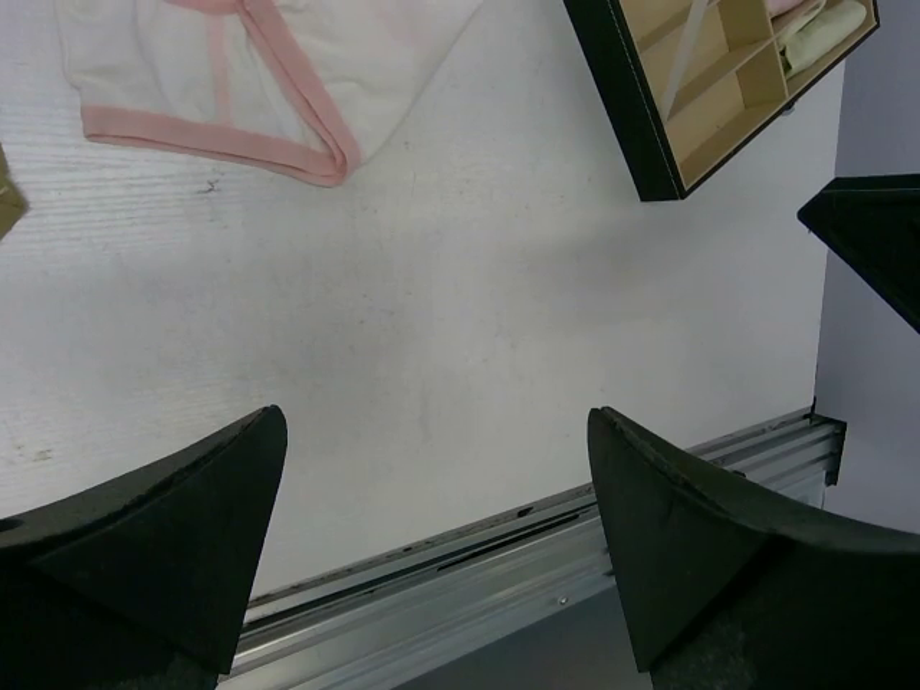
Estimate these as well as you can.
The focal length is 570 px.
<question>If the aim is to nudge the small white pink-edged cloth brief @ column 292, row 86 so it ends up nearer the pink edging @ column 109, row 125, should the gripper contact the small white pink-edged cloth brief @ column 292, row 86 on its left or right side from the camera's perspective? Answer in JSON.</question>
<answer>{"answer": "right"}</answer>
<question>Which way do you tap the pink edging @ column 109, row 125, right or left in this view, to open the gap between it and the small white pink-edged cloth brief @ column 292, row 86? Answer in JSON.</question>
<answer>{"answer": "left"}</answer>
